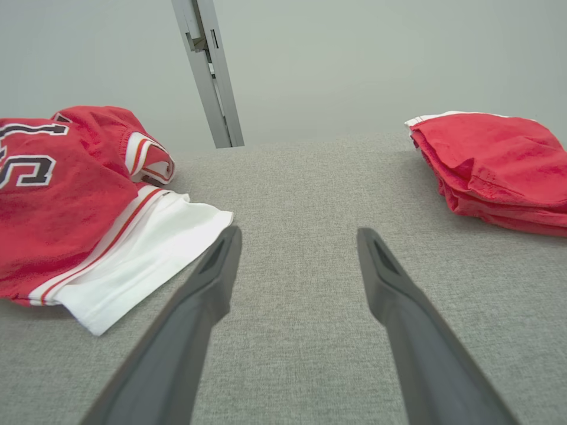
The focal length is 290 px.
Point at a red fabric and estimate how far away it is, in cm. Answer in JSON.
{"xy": [25, 245], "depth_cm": 20.3}
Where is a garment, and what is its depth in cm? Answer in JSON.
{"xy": [35, 205], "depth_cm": 20.5}
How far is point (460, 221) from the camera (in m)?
0.239
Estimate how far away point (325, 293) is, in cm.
19.8
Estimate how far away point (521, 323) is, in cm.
17.0
